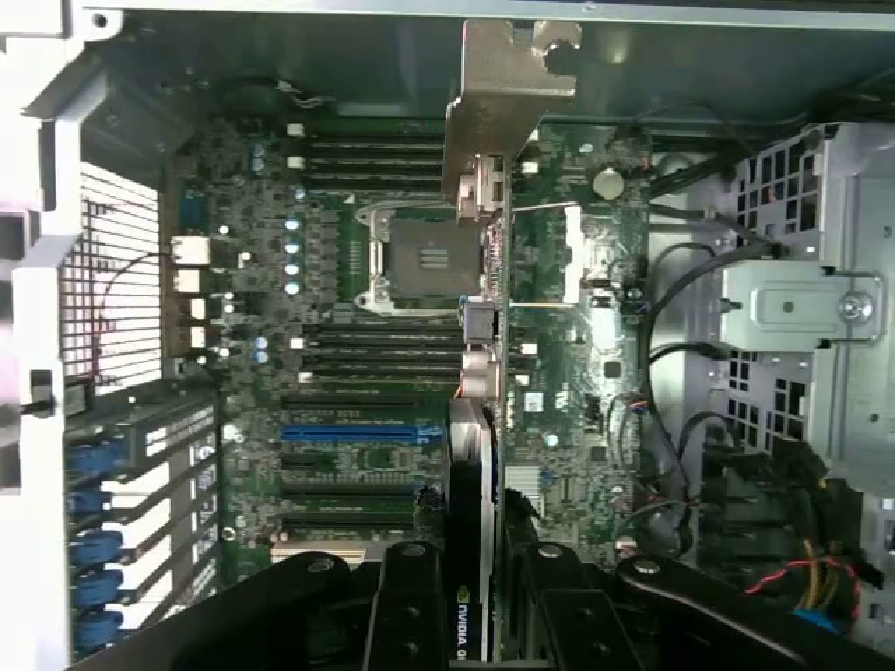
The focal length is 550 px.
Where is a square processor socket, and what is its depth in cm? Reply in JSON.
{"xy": [434, 255], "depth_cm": 36.2}
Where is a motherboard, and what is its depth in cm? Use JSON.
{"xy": [327, 332], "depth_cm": 36.3}
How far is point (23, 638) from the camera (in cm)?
22.0
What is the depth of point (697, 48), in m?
0.240
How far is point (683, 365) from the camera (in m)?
0.386
